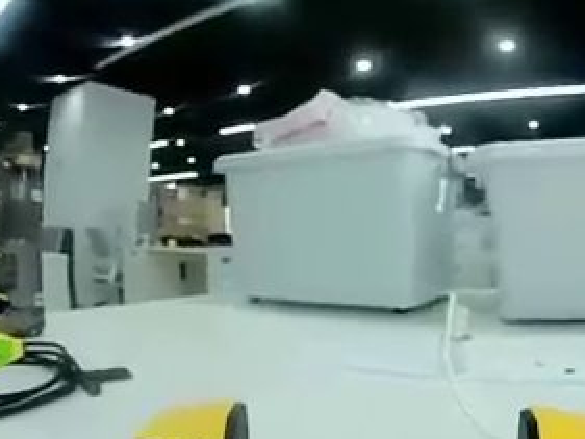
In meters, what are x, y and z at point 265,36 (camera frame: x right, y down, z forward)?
(-0.341, -1.858, 4.259)

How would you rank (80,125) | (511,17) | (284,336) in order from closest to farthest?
(284,336) → (511,17) → (80,125)

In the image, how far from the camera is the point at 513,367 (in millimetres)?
355

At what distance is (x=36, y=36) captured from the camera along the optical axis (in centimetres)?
391.6

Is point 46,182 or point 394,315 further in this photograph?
point 46,182

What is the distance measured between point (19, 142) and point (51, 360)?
0.275 m

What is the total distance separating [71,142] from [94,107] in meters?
0.509

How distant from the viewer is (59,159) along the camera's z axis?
494.0cm

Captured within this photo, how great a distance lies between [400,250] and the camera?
667 mm

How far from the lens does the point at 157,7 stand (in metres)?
3.614

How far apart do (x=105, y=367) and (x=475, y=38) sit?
172.86 inches

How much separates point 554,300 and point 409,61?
4440 millimetres

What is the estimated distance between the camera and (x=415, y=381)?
1.148 feet

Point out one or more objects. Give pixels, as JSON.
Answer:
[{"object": "coil", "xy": [21, 375]}, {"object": "thin white cord", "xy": [448, 333]}]

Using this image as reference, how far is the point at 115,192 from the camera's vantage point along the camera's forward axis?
5.013 meters

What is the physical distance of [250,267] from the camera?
2.771ft

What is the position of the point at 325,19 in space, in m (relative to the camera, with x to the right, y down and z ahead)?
(0.251, -1.884, 3.867)

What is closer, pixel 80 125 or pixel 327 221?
pixel 327 221
